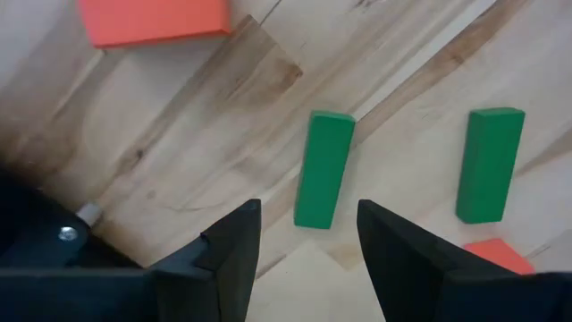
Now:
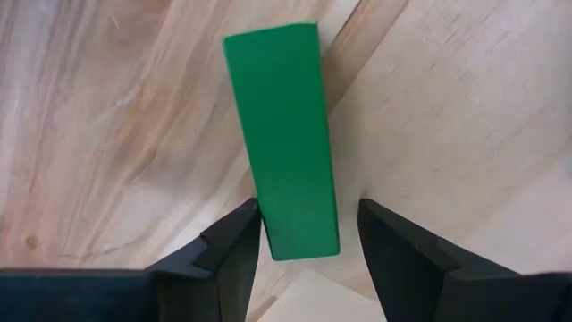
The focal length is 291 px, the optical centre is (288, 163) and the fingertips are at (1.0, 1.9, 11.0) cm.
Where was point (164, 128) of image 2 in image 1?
[259, 147]
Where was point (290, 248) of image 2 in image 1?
[305, 219]
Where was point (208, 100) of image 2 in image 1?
[288, 137]
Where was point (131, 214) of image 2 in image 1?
[221, 188]
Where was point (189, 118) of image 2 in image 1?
[274, 144]
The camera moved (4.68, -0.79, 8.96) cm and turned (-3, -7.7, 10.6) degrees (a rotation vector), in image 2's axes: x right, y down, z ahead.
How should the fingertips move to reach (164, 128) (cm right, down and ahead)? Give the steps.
In image 1: (259, 147)
Lens distortion: small
Without the rotation = (259, 147) rotated by (3, 7.7, -10.6) degrees = (294, 134)
Shift in x = 294 − 164 = 130 px
Pixels from centre = 294 − 288 = 6 px
Depth = (focal length × move right − pixels from centre × move ahead) ÷ shift = (291 × 4.68 − 6 × 8.96) ÷ 130 = (1361.88 − 53.76) ÷ 130 = 1308.12 ÷ 130 = 10.1 cm
Right of the camera = (x − centre x) × depth ÷ focal length = (164 − 288) × 10.1 ÷ 291 = -4.3 cm
Down from the camera = (y − centre y) × depth ÷ focal length = (128 − 163) × 10.1 ÷ 291 = -1.2 cm
From the fingertips = (right, down, depth) − fingertips = (-4.3, -1.2, 10.1) − (1.0, 1.9, 11.0) = (-5.3, -3.1, -0.9) cm
Is that point where the fingertips would close? no
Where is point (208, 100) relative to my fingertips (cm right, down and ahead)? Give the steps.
In image 1: (288, 137)
Lens distortion: small
Without the rotation = (288, 137) rotated by (3, 7.7, -10.6) degrees = (321, 118)
Shift in x = 321 − 208 = 113 px
Pixels from centre = 321 − 288 = 33 px
Depth = (focal length × move right − pixels from centre × move ahead) ÷ shift = (291 × 4.68 − 33 × 8.96) ÷ 113 = (1361.88 − 295.68) ÷ 113 = 1066.2 ÷ 113 = 9.4 cm
Right of the camera = (x − centre x) × depth ÷ focal length = (208 − 288) × 9.4 ÷ 291 = -2.6 cm
Down from the camera = (y − centre y) × depth ÷ focal length = (100 − 163) × 9.4 ÷ 291 = -2.0 cm
From the fingertips = (right, down, depth) − fingertips = (-2.6, -2.0, 9.4) − (1.0, 1.9, 11.0) = (-3.6, -3.9, -1.6) cm
Is that point where the fingertips would close? no
